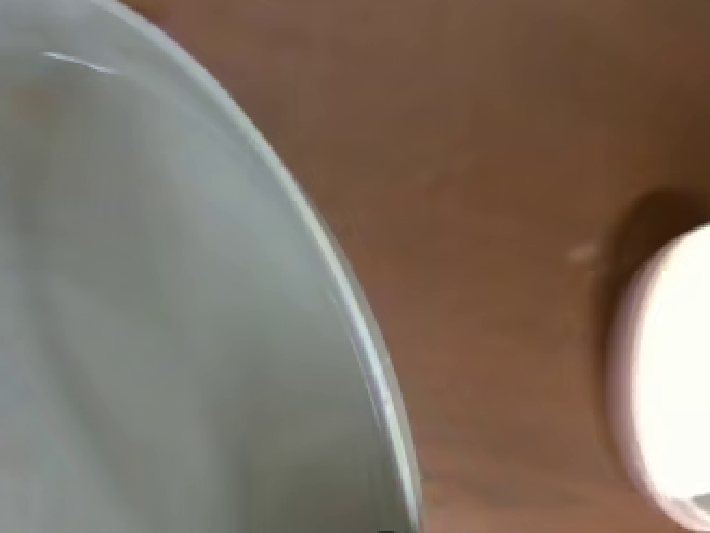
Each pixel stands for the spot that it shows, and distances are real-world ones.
The Euclidean distance from the point at 585,27 to the point at 57,189 measures 35.5 cm.
The Euclidean distance from the point at 291,356 to the point at 293,401 measures 0.8 cm.
The Euclidean distance from the point at 537,349 to the point at 180,174 measures 26.8 cm.
In camera coordinates, the point at 585,27 has a depth of 40.7 cm.
The point at 293,401 sits 11.9 cm from the camera.
Seen from the camera, the point at 291,356 lies at a depth of 11.9 cm.
The point at 537,349 is farther from the camera than the point at 180,174 by 23.0 cm.
Comparing how far the point at 611,529 and the point at 57,189 are from the camera, the farther is the point at 611,529.
